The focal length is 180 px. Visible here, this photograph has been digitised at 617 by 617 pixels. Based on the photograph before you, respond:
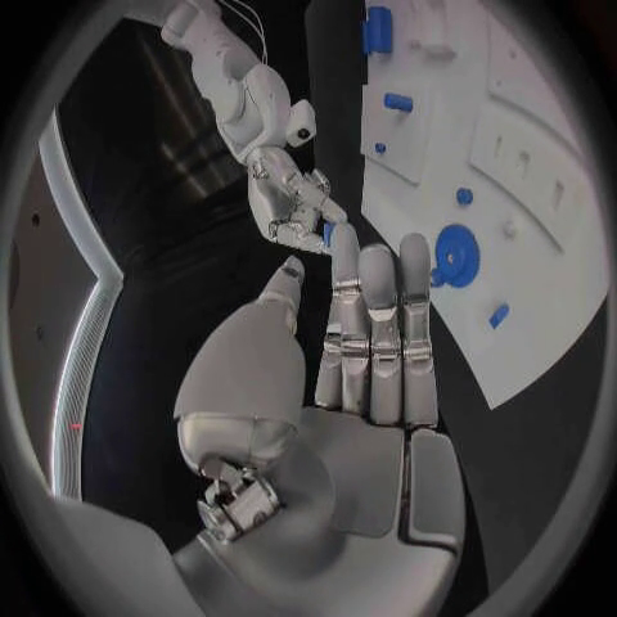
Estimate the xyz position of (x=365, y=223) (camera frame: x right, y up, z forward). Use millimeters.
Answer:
(123, 151, 363)

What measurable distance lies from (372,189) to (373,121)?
4.23 inches

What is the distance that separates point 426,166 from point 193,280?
110.8 centimetres

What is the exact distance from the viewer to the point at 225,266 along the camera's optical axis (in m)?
0.927

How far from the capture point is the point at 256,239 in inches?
40.92

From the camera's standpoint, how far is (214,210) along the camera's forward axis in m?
1.174

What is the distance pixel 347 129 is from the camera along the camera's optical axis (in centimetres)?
30.2

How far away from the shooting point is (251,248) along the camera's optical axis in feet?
3.256

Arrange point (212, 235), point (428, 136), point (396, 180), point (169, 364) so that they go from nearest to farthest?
point (428, 136)
point (396, 180)
point (169, 364)
point (212, 235)

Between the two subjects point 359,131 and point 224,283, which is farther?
point 224,283

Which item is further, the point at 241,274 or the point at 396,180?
the point at 241,274

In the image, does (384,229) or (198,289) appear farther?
(198,289)

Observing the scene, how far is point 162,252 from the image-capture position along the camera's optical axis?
1072mm

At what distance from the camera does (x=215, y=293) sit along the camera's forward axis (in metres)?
0.816

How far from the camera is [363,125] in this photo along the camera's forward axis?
233 mm

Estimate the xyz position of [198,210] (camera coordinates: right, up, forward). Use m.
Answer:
(-0.876, 0.604, 1.109)

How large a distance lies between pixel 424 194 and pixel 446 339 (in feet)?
0.557

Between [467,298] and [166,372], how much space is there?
953 millimetres

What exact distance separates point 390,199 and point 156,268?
1487 millimetres

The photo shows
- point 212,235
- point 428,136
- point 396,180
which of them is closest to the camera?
point 428,136

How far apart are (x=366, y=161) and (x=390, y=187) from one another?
0.248 feet

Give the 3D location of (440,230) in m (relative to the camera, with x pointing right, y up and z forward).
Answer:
(0.167, 0.079, 0.179)

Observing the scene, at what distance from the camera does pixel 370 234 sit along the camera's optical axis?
35.6cm
